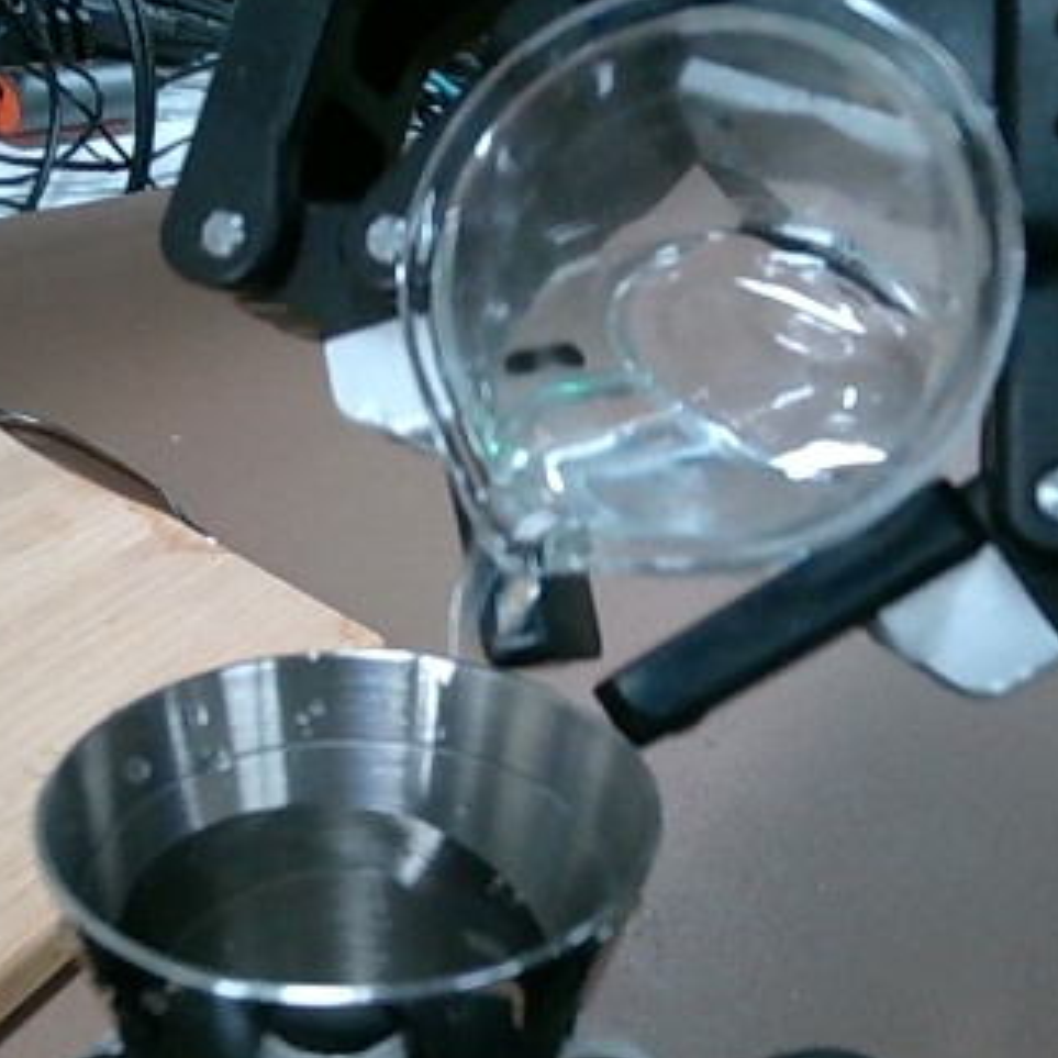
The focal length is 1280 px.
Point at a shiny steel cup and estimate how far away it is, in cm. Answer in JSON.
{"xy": [347, 875], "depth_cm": 11.7}
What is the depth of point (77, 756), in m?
0.105
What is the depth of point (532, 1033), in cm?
8.8
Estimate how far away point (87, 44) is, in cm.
69.8
